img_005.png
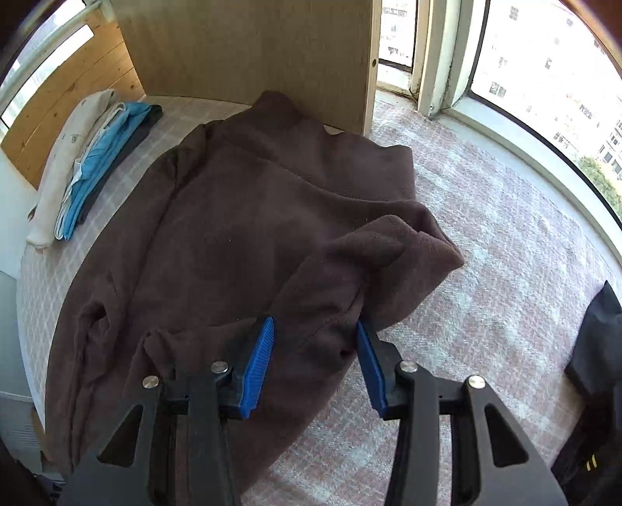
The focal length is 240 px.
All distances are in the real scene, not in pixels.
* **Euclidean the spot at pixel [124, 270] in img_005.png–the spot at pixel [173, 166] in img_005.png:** 11.2 cm.
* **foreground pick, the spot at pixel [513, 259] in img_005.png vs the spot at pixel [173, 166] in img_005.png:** The spot at pixel [513, 259] in img_005.png.
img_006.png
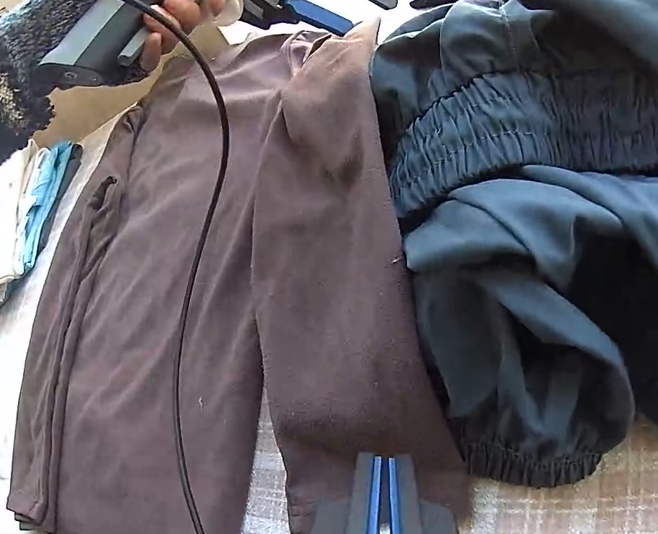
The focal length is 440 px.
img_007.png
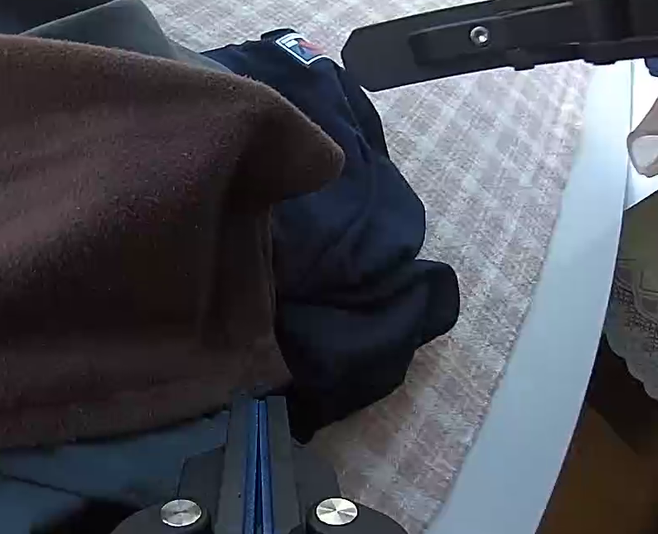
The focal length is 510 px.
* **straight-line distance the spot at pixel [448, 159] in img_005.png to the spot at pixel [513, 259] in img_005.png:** 11.0 cm.
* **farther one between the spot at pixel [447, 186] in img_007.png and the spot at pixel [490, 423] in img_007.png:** The spot at pixel [447, 186] in img_007.png.
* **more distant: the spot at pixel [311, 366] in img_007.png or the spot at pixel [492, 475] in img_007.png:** The spot at pixel [492, 475] in img_007.png.
